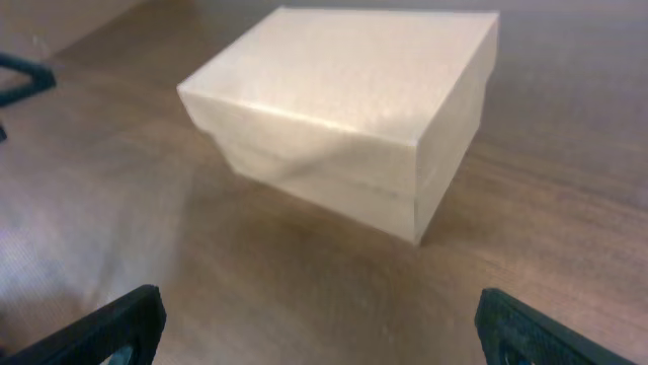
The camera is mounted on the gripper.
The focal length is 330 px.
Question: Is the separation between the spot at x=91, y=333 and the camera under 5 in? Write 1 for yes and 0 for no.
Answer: 1

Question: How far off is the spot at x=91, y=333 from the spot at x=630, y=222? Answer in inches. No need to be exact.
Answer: 11 in.

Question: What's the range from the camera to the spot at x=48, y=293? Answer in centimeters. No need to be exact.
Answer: 29 cm.

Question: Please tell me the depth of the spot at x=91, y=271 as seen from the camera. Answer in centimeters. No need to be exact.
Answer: 29 cm.

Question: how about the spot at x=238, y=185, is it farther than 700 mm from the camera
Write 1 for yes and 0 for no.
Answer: 0

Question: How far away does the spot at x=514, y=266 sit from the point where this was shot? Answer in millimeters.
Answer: 209 mm.

